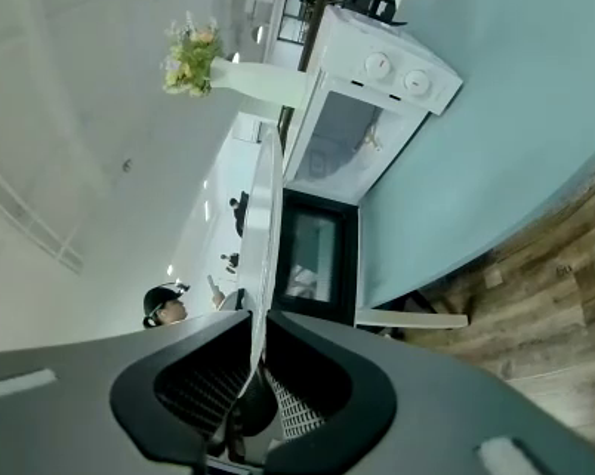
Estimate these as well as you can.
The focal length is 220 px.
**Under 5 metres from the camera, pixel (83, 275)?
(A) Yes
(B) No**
(A)

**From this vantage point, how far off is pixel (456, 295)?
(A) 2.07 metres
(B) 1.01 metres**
(B)

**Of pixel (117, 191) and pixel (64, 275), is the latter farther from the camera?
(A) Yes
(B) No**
(B)

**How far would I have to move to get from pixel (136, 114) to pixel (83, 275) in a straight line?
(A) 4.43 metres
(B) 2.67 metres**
(B)

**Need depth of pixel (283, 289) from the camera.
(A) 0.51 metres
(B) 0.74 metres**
(A)

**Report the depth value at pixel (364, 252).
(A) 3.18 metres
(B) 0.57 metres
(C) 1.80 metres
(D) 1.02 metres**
(B)

